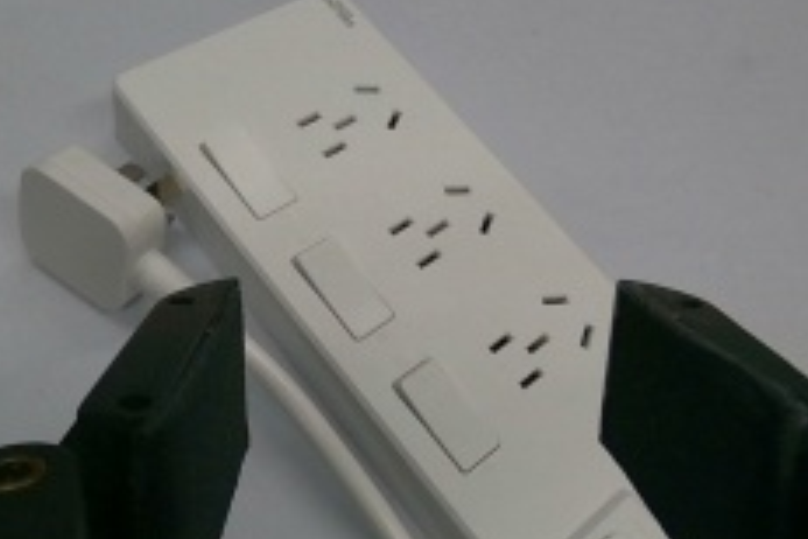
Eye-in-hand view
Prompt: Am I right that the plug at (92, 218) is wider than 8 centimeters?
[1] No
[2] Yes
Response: [1]

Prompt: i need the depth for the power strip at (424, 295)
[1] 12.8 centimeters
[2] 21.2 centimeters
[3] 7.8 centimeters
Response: [2]

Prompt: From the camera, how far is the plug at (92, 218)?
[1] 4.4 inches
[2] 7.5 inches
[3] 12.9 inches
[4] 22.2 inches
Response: [2]

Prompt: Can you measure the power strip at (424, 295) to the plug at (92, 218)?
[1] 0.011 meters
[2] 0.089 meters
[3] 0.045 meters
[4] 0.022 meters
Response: [2]

